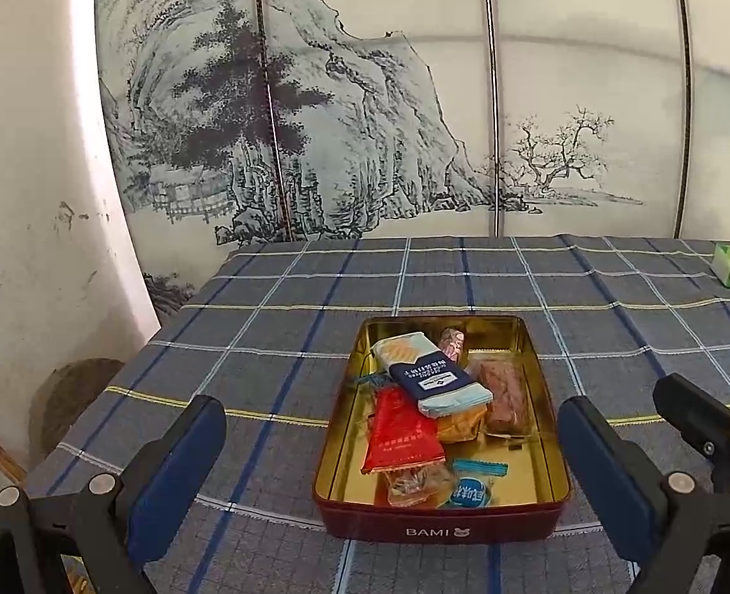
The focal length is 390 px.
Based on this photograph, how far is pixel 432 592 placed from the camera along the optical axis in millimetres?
207

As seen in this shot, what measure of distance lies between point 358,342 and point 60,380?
861 millimetres

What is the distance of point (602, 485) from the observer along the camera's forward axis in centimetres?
7.4

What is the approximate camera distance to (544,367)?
39.7 centimetres

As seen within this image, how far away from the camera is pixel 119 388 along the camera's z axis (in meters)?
0.429

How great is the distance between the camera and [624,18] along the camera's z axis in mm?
571

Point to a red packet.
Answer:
(403, 436)

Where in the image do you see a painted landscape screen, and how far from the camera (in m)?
(393, 93), 0.761 m

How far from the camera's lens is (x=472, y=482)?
0.255 m

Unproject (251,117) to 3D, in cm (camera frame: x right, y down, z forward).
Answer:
(-26.4, -40.4, 80.3)

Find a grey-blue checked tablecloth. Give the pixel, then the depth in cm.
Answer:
(266,337), 51.3 cm

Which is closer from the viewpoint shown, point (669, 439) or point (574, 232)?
point (669, 439)

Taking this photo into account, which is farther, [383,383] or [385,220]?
[385,220]

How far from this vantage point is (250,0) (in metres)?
0.662

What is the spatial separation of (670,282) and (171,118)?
1.110 meters

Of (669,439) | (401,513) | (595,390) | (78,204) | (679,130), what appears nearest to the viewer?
(401,513)

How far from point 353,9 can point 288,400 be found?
76.6cm

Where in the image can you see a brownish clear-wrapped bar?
[504,389]

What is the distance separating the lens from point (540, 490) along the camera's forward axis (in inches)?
10.40

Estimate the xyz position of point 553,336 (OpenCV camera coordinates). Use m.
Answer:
(0.231, 0.050, 0.444)

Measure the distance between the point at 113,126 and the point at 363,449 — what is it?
1018 mm
